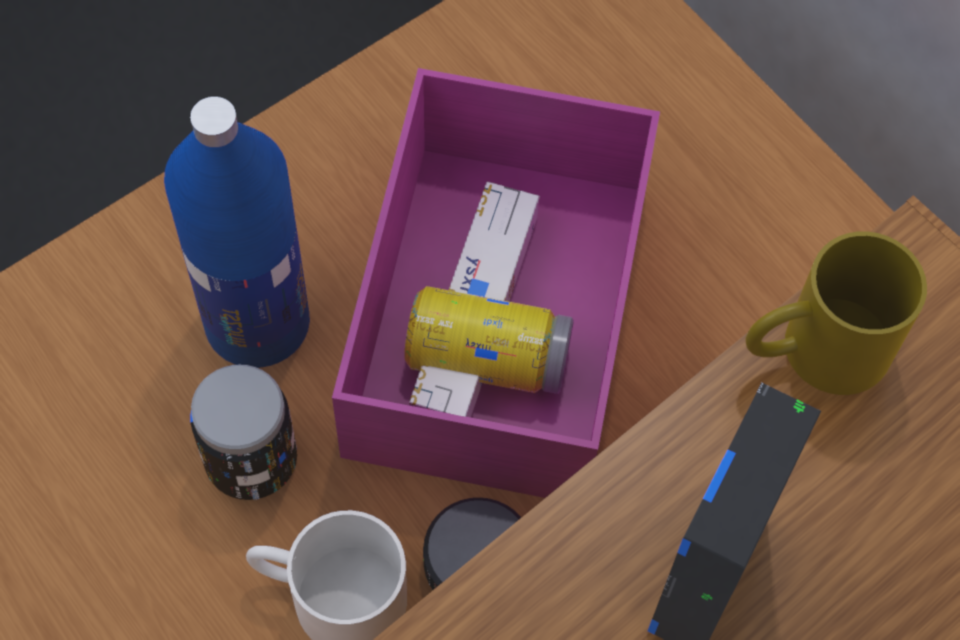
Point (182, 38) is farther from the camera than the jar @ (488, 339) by 1.05 m.
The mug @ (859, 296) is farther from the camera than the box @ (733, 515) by 0.23 m.
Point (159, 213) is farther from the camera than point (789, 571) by 0.43 m.
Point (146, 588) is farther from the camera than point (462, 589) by 0.29 m.
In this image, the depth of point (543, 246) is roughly 1.48 m.
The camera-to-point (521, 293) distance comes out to 1.46 m.
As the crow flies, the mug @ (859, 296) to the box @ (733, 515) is 0.29 m.
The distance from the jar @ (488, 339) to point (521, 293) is 0.10 m.
